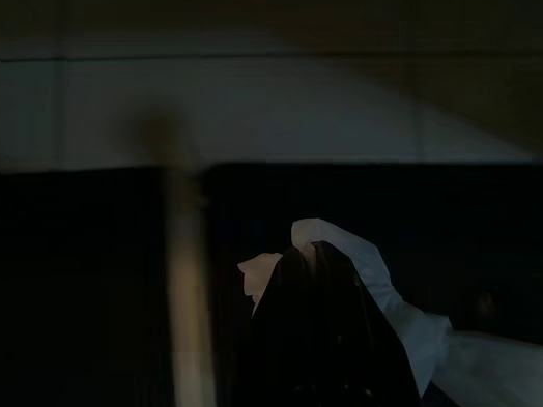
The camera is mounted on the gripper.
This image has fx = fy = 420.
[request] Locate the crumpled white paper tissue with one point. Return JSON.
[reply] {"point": [405, 322]}
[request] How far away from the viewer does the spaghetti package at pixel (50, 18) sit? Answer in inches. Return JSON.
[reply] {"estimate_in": null}
